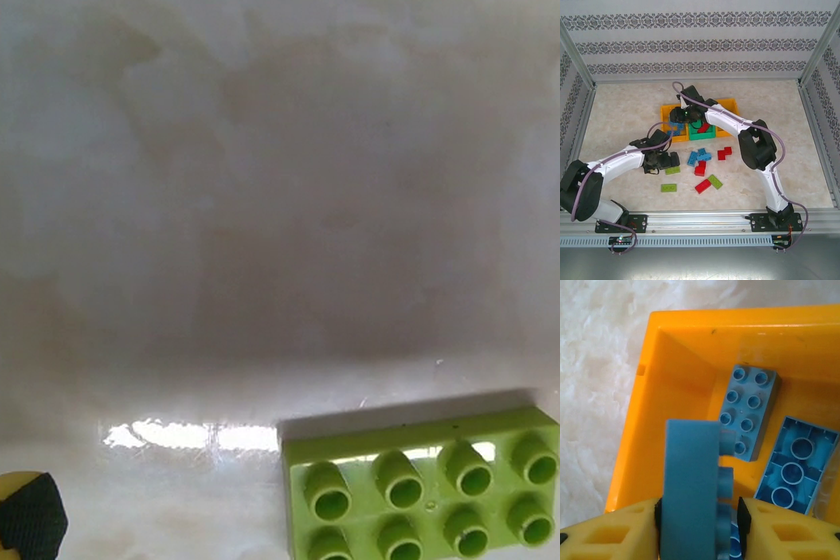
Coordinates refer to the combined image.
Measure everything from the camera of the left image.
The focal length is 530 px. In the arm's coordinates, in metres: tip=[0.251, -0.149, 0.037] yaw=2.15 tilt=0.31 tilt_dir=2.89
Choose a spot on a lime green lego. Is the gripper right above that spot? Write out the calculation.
Lime green lego: pixel (425, 493)
Where the gripper would land: (300, 457)
Error right in the picture ≈ 0.026 m
Error up in the picture ≈ -0.008 m
Picture right, in the arm's axes = (cos(yaw), sin(yaw)) = (cos(2.15), sin(2.15)) = (-0.547, 0.837)
Picture up, in the arm's axes = (-sin(yaw), cos(yaw)) = (-0.837, -0.547)
Move = error right × picture right + error up × picture up = 0.026 × (-0.547, 0.837) + (-0.008) × (-0.837, -0.547) = (-0.008, 0.026) m
New position = tip + move = (0.251, -0.149) + (-0.008, 0.026) = (0.243, -0.123) m
Length of the move = √((-0.008)² + 0.026²) = 0.027 m
Lined up (within 0.02 m)? 0.027 ≥ 0.02, so no
